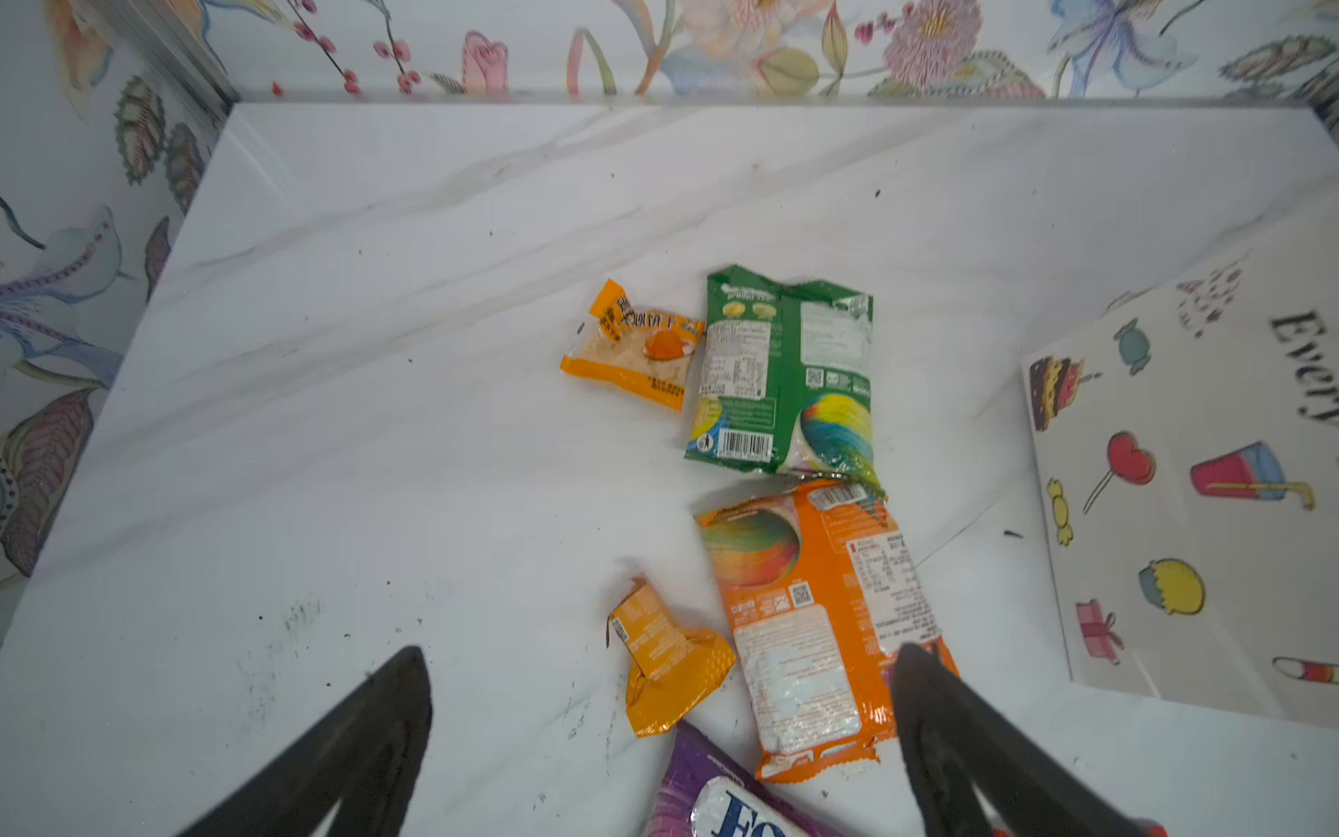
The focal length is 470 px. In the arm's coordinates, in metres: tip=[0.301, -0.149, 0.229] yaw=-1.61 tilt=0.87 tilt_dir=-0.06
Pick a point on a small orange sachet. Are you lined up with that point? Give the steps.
Small orange sachet: at (681, 660)
Spot straight below the gripper: (649, 642)
Gap right in the image ≈ 0.019 m
Gap up in the image ≈ -0.009 m
Image right, in the arm's axes = (cos(yaw), sin(yaw)) = (cos(-1.61), sin(-1.61)) = (-0.039, -0.999)
Image up, in the arm's axes = (-sin(yaw), cos(yaw)) = (0.999, -0.039)
Move = gap right × image right + gap up × image up = 0.019 × (-0.039, -0.999) + (-0.009) × (0.999, -0.039) = (-0.010, -0.019) m
Goal = tip + move = (0.301, -0.149) + (-0.010, -0.019) = (0.291, -0.168) m
Distance to move = √((-0.010)² + (-0.019)²) = 0.021 m
Lined up (within 0.02 m)? 0.021 ≥ 0.02, so no
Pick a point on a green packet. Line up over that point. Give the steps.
Green packet: at (783, 393)
Spot straight below the gripper: (649, 642)
Gap right in the image ≈ 0.093 m
Gap up in the image ≈ 0.148 m
Image right, in the arm's axes = (cos(yaw), sin(yaw)) = (cos(-1.61), sin(-1.61)) = (-0.039, -0.999)
Image up, in the arm's axes = (-sin(yaw), cos(yaw)) = (0.999, -0.039)
Move = gap right × image right + gap up × image up = 0.093 × (-0.039, -0.999) + 0.148 × (0.999, -0.039) = (0.144, -0.099) m
Goal = tip + move = (0.301, -0.149) + (0.144, -0.099) = (0.445, -0.248) m
Distance to move = √(0.144² + (-0.099)²) = 0.175 m
Lined up before the move (within 0.02 m)? 0.175 ≥ 0.02, so no
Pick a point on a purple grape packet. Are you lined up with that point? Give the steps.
Purple grape packet: at (713, 800)
Spot straight below the gripper: (649, 642)
Gap right in the image ≈ 0.034 m
Gap up in the image ≈ -0.070 m
Image right, in the arm's axes = (cos(yaw), sin(yaw)) = (cos(-1.61), sin(-1.61)) = (-0.039, -0.999)
Image up, in the arm's axes = (-sin(yaw), cos(yaw)) = (0.999, -0.039)
Move = gap right × image right + gap up × image up = 0.034 × (-0.039, -0.999) + (-0.070) × (0.999, -0.039) = (-0.071, -0.031) m
Goal = tip + move = (0.301, -0.149) + (-0.071, -0.031) = (0.230, -0.180) m
Distance to move = √((-0.071)² + (-0.031)²) = 0.077 m
Lined up (within 0.02 m)? 0.077 ≥ 0.02, so no
